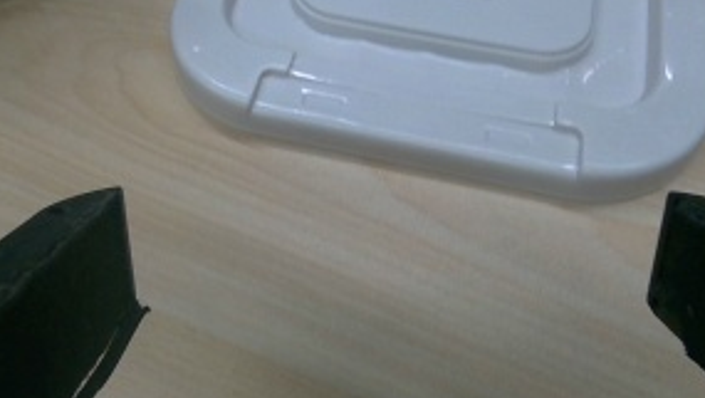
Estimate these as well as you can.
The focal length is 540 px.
Judging by eye, the spot at pixel <218, 292> is 14.2 centimetres from the camera.
A straight line from the lid seen at <461, 48> to the spot at pixel <119, 174> would be 11.0 centimetres long.
A string stretched from the spot at pixel <122, 302> to the spot at pixel <555, 176> would measure 11.4 centimetres.
The lid seen at <461, 48> is at a depth of 16.4 centimetres.
The actual distance between the spot at pixel <218, 292> and the spot at pixel <503, 213> is close to 8.1 centimetres.
